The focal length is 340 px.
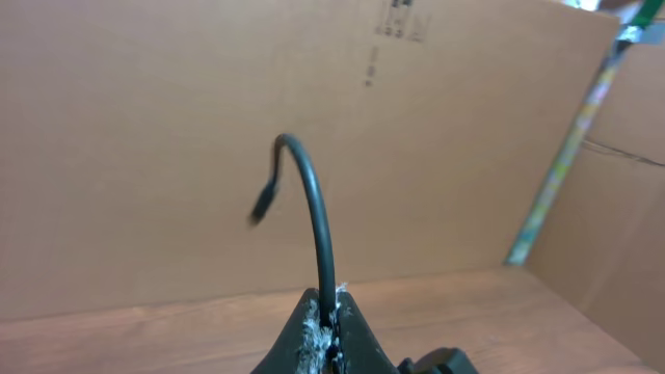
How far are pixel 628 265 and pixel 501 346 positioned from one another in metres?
0.408

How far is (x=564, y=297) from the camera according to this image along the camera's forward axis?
3.297 feet

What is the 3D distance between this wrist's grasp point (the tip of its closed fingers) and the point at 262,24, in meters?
0.576

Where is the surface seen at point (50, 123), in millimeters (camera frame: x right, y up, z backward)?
(-446, 103, -525)

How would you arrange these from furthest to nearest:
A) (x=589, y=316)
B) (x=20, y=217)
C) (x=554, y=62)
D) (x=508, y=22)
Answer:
1. (x=589, y=316)
2. (x=554, y=62)
3. (x=508, y=22)
4. (x=20, y=217)

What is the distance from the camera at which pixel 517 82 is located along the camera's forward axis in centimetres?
80.4

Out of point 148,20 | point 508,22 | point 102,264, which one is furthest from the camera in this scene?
point 508,22

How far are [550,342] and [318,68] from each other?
84.8cm

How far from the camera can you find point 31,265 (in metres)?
0.604

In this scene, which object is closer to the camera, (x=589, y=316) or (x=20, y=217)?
(x=20, y=217)

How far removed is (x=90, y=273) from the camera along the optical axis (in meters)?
0.648

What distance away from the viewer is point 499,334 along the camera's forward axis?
0.823m

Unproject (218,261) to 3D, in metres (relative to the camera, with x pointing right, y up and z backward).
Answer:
(-0.251, -0.159, -0.735)

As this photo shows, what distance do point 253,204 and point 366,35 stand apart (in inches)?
15.78

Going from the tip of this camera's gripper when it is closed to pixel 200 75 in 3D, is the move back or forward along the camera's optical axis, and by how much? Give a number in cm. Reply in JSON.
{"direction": "forward", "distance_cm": 47.2}

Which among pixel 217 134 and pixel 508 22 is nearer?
pixel 217 134

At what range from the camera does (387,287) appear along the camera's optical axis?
0.913m

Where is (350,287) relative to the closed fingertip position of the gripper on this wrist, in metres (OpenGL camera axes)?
(0.046, -0.227, -0.797)

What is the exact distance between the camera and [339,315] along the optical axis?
77mm

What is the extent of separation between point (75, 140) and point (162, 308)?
0.383 metres

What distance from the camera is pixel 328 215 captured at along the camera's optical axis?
2.578 feet

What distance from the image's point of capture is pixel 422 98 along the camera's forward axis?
0.733m

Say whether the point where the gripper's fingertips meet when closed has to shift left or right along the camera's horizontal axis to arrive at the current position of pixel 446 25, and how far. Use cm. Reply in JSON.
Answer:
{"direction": "right", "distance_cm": 22.9}

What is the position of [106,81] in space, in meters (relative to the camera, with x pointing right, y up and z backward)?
(-0.358, 0.169, -0.527)

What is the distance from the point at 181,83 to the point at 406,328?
699 millimetres

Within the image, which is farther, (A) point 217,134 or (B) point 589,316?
(B) point 589,316

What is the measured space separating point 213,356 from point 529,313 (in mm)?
811
